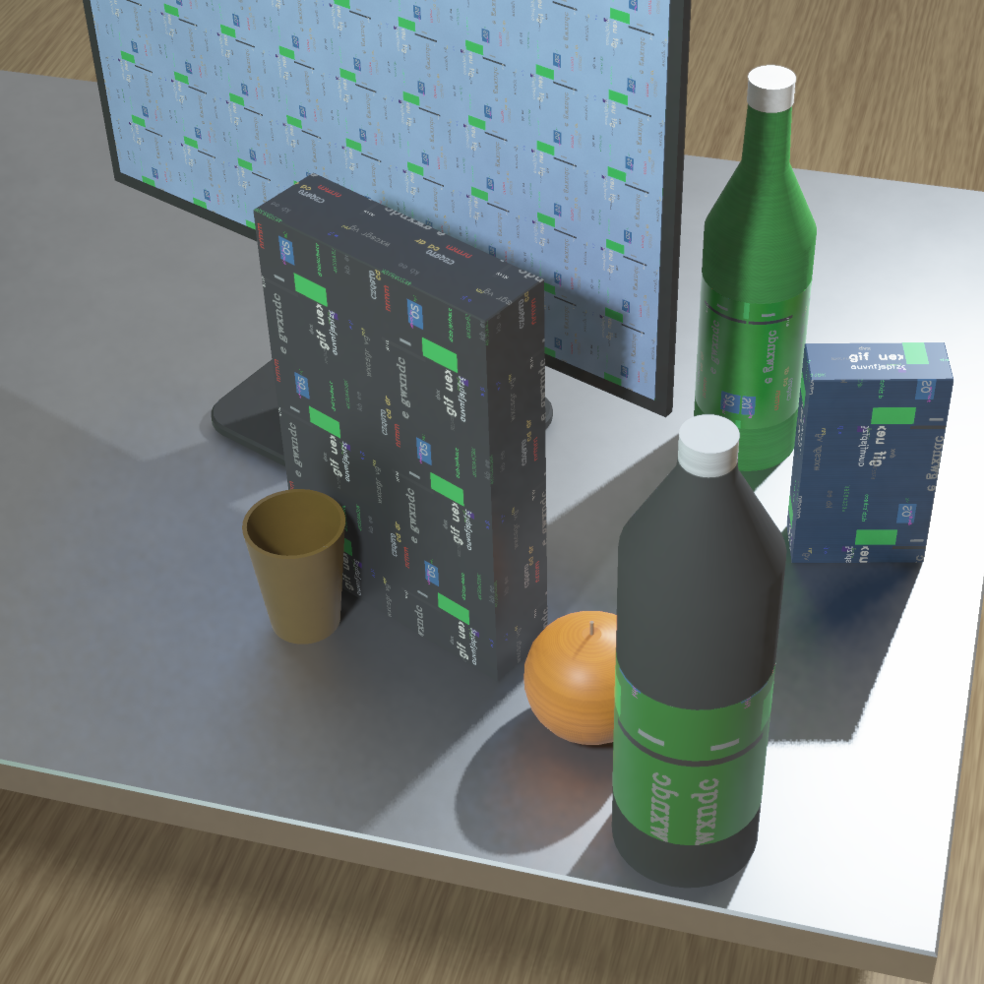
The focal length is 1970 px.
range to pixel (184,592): 4.4 ft
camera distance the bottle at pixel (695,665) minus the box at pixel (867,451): -0.8 ft
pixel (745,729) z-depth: 3.5 ft
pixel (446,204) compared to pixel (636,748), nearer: pixel (636,748)
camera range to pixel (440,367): 3.7 ft
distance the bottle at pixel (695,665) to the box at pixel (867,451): 1.0 ft
